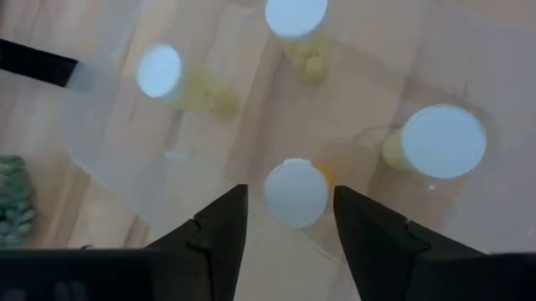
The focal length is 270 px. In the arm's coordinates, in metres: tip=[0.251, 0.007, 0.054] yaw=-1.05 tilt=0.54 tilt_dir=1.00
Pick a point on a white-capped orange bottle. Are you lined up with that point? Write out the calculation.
White-capped orange bottle: pixel (295, 194)
Where the gripper would land: (295, 200)
Offset right in the image ≈ 0.000 m
Offset up in the image ≈ 0.002 m
Image right, in the arm's axes = (cos(yaw), sin(yaw)) = (cos(-1.05), sin(-1.05)) = (0.498, -0.867)
Image up, in the arm's axes = (-sin(yaw), cos(yaw)) = (0.867, 0.498)
Move = offset right × image right + offset up × image up = 0.000 × (0.498, -0.867) + 0.002 × (0.867, 0.498) = (0.002, 0.001) m
Target = tip + move = (0.251, 0.007) + (0.002, 0.001) = (0.253, 0.008) m
Distance to move = √(0.002² + 0.001²) = 0.002 m
Lined up (within 0.02 m)? 0.002 < 0.02, so yes
